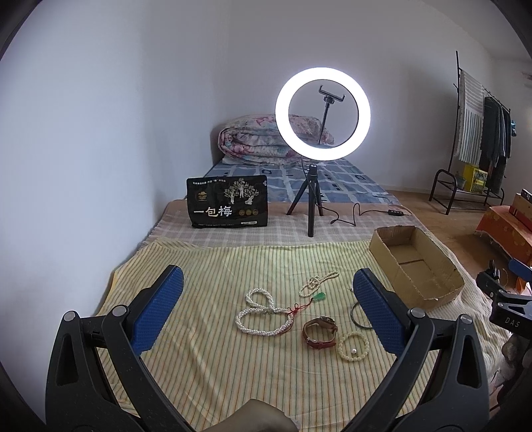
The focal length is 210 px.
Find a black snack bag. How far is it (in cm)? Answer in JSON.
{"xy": [227, 206], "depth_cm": 58.7}
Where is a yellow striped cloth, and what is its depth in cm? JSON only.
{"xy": [206, 299], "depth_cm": 36.0}
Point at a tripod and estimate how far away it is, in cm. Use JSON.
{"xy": [311, 199], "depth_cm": 58.6}
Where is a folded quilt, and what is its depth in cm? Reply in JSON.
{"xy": [259, 139], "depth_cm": 124.2}
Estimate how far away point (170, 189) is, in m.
0.705
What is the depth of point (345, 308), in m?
0.346
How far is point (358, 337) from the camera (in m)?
0.285
